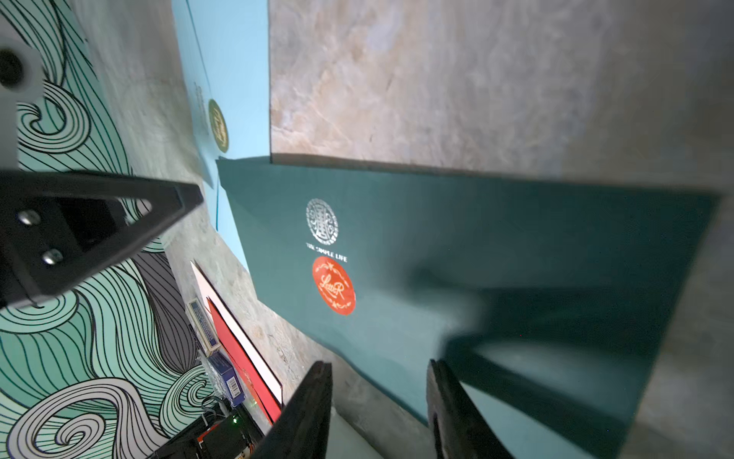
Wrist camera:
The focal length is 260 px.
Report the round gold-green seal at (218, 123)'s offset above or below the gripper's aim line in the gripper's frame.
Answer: 7.0 cm up
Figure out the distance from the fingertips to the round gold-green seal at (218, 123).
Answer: 16.5 cm
